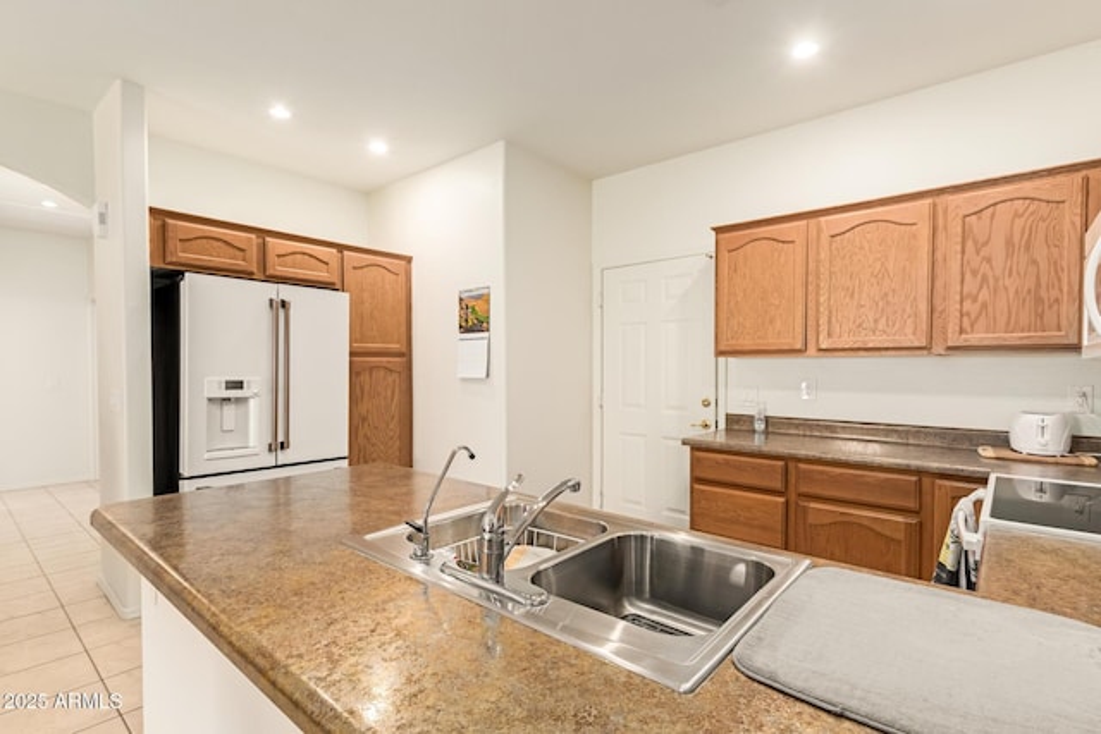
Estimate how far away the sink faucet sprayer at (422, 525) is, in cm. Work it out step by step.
Edge pixels: (463, 445), (412, 558)
True span ≈ 27.5 cm
Span in pixels = √((463 − 412)² + (558 − 445)²) = 124 px
Focal length ≈ 530 px
Depth = focal length × true span / span in pixels = 530 × 27.5 / 124 = 117.5 cm
